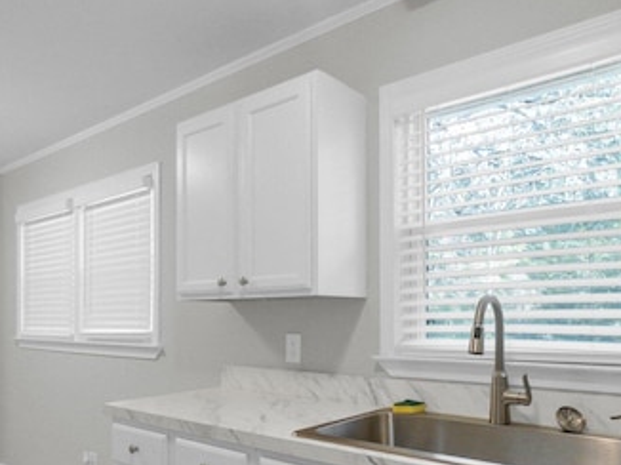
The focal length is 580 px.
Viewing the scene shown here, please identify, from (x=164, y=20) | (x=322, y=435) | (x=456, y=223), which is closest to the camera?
(x=322, y=435)

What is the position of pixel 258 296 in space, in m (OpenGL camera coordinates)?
(-0.21, -0.26, -2.23)

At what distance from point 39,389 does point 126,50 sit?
2555 millimetres

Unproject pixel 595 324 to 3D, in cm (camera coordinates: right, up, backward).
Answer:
(85, -28, -175)

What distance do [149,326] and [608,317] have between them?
92.9 inches

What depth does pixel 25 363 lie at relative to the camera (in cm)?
419

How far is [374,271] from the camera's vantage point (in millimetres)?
2255

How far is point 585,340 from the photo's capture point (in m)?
1.76

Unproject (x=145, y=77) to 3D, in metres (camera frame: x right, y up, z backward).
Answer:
(-0.86, 0.78, -3.12)

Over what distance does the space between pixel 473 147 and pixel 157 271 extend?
1.88m

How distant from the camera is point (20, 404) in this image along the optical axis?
4176mm

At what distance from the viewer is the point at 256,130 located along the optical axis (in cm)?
231

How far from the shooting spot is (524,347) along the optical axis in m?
1.83

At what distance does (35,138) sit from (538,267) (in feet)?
11.4

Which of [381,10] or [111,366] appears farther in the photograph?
[111,366]

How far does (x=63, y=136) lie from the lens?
4020mm

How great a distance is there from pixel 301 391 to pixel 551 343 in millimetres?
1027

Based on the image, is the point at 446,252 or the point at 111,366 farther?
the point at 111,366

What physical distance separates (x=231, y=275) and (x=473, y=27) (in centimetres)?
124

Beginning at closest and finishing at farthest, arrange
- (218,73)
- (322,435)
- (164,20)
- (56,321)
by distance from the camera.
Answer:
1. (322,435)
2. (164,20)
3. (218,73)
4. (56,321)

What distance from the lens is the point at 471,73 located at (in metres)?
2.09

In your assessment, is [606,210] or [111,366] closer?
[606,210]

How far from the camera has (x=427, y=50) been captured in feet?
7.36
